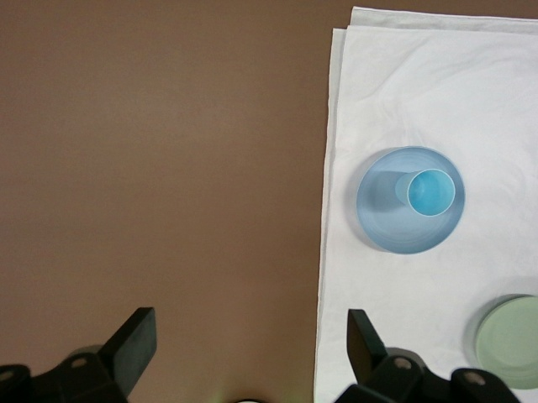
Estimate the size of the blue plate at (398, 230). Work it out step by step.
True size ~ 20.0 cm
Edges: (371, 239), (449, 161)
Size in the image = sqrt((449 - 371)**2 + (239 - 161)**2) = 110 px
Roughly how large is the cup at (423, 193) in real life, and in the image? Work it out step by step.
True size ~ 9.3 cm
Edges: (397, 198), (455, 188)
Size in the image = sqrt((455 - 397)**2 + (198 - 188)**2) = 59 px
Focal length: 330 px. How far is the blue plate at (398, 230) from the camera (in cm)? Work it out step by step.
Depth = focal length * true size / size in the image = 330 * 20.0 / 110 = 60.0 cm
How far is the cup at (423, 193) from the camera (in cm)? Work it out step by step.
Depth = focal length * true size / size in the image = 330 * 9.3 / 59 = 52.0 cm
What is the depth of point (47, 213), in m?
0.617
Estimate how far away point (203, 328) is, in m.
0.650
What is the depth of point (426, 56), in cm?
56.1
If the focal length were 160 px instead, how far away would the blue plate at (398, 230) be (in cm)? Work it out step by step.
Depth = focal length * true size / size in the image = 160 * 20.0 / 110 = 29.1 cm
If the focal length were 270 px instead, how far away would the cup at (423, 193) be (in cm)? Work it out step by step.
Depth = focal length * true size / size in the image = 270 * 9.3 / 59 = 42.6 cm
